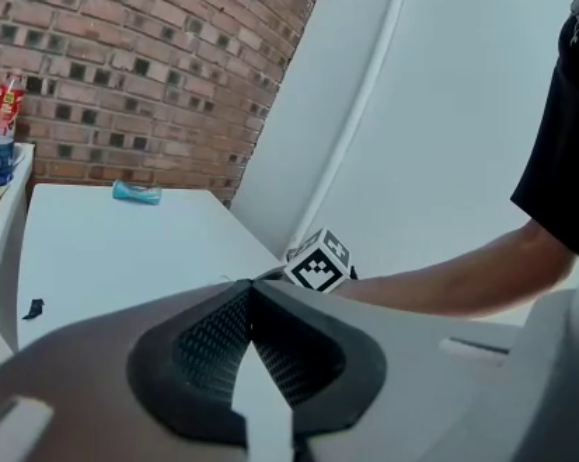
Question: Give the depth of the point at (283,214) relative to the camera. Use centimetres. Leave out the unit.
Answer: 88.3

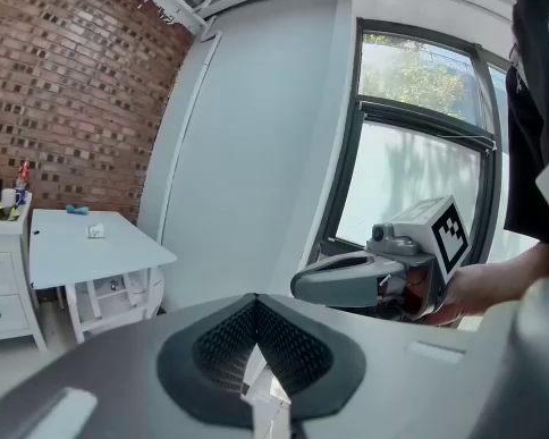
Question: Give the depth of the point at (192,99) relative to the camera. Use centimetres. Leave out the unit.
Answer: 98.9

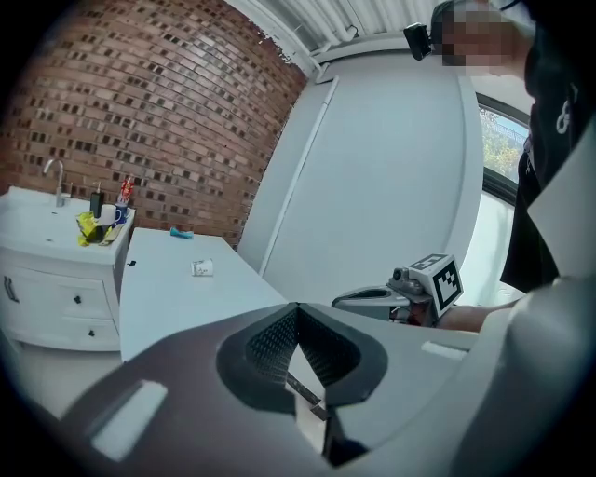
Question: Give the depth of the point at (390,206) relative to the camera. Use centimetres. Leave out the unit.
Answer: 59.5

